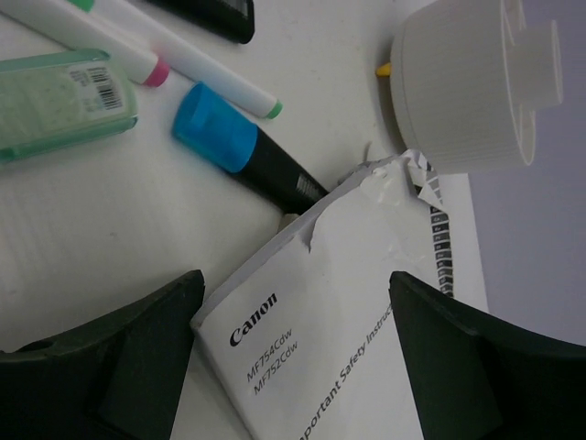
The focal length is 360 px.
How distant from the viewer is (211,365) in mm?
141

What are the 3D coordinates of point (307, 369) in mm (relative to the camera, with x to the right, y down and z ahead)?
(5, 74, 181)

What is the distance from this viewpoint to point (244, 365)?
15.0 centimetres

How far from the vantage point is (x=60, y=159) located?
0.114 metres

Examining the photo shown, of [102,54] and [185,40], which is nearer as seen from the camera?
[102,54]

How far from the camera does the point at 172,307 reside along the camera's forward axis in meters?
0.113

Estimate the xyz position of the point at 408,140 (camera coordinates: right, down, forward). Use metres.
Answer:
(0.093, -0.068, 0.299)

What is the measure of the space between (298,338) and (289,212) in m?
0.066

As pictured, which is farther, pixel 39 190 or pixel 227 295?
pixel 227 295

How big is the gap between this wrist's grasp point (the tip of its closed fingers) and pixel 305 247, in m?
0.030

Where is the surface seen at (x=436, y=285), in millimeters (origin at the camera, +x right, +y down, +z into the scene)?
(103, 47, 266)

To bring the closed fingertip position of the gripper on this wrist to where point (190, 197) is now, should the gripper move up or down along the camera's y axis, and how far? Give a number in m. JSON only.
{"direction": "up", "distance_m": 0.034}

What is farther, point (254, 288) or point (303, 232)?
point (303, 232)

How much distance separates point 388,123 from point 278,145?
16.1cm

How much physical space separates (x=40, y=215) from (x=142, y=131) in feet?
0.153

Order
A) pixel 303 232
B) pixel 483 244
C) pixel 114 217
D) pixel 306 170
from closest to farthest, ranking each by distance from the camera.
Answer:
1. pixel 114 217
2. pixel 303 232
3. pixel 306 170
4. pixel 483 244

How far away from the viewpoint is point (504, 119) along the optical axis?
247mm

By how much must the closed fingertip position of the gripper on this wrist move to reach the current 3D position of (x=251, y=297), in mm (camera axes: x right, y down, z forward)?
(-17, 8, 3)

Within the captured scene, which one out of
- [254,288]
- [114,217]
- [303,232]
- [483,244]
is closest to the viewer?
[114,217]

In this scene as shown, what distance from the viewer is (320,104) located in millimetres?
230

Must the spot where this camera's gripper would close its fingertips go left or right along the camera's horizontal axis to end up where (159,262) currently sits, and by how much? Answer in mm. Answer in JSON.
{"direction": "left", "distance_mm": 51}

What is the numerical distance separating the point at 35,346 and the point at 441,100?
0.277 meters

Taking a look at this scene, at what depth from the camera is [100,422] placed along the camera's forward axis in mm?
71

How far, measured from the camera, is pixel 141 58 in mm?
130

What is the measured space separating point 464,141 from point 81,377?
0.289 m

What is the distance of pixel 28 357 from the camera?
6.3cm
